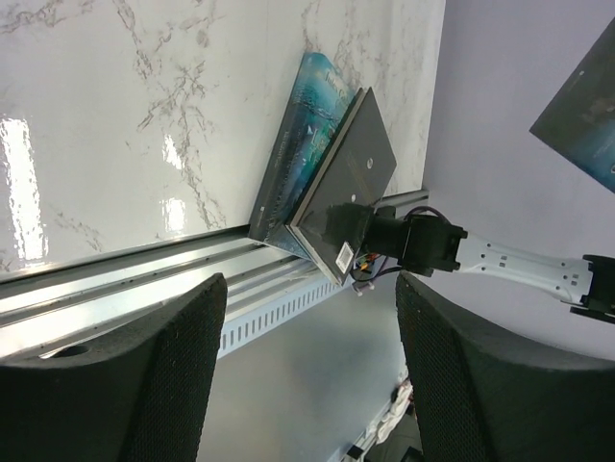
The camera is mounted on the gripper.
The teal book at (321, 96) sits 12.5 inches from the gripper's fingertips.
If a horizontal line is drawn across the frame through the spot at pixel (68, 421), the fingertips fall above it.
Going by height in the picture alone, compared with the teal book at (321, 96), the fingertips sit lower.
